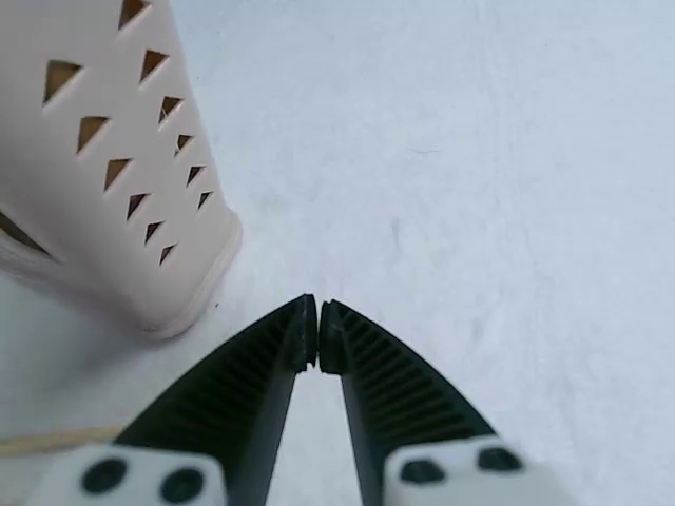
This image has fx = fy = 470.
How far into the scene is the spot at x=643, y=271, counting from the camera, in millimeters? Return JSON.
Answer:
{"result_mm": 229}
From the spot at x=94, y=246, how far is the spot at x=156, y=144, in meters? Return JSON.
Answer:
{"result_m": 0.035}
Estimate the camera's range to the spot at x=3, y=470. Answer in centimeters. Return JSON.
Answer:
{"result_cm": 19.0}
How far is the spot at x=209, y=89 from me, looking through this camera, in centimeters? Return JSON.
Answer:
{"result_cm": 28.3}
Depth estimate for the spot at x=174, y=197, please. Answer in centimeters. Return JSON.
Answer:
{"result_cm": 16.4}
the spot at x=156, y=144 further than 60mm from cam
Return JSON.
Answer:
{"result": true}
